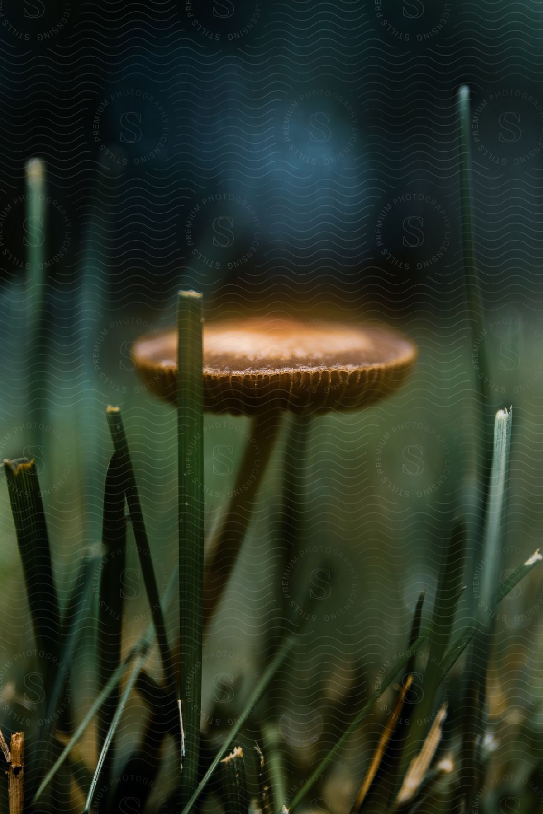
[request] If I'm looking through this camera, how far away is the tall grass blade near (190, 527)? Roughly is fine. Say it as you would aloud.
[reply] two inches
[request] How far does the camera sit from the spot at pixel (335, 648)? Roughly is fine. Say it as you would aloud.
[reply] three inches
